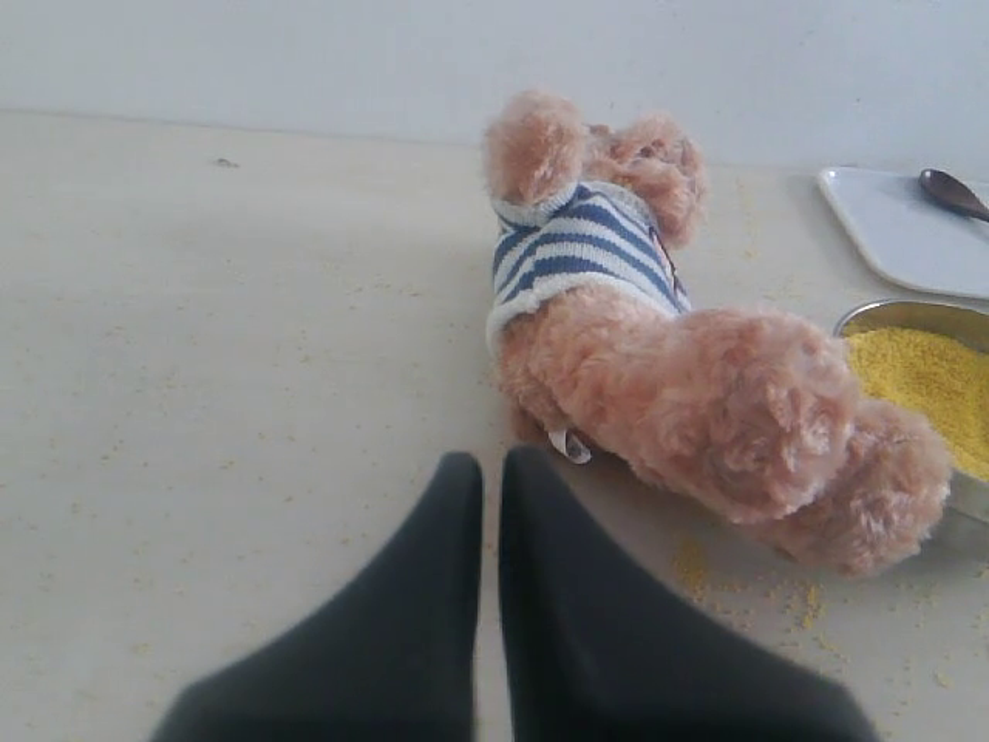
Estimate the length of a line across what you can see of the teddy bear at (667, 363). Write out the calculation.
Physical size ~ 24.3 cm
Edge pixels: (483, 144), (844, 573)
Size in pixels = sqrt((844 - 483)**2 + (573 - 144)**2) = 561 px
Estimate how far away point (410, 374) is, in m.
0.411
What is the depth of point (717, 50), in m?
0.619
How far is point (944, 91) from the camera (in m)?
0.642
